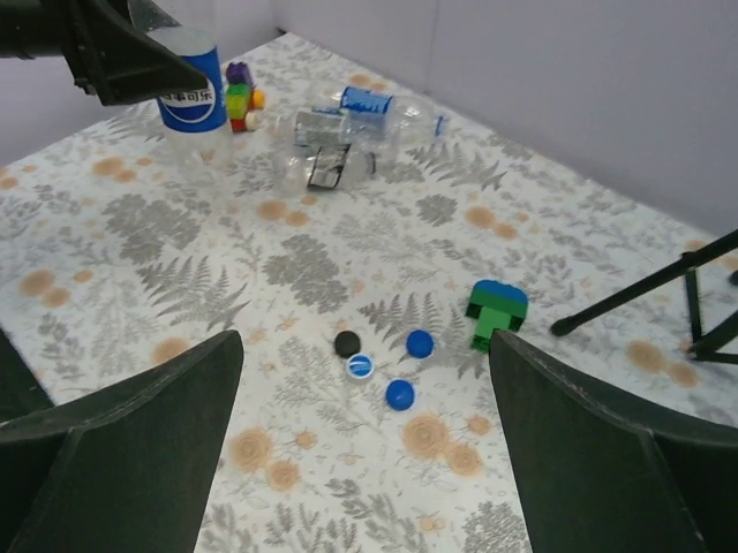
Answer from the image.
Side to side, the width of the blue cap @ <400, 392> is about 2.9 centimeters.
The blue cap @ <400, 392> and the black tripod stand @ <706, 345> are 32.2 centimeters apart.
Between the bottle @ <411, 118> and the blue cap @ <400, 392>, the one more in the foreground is the blue cap.
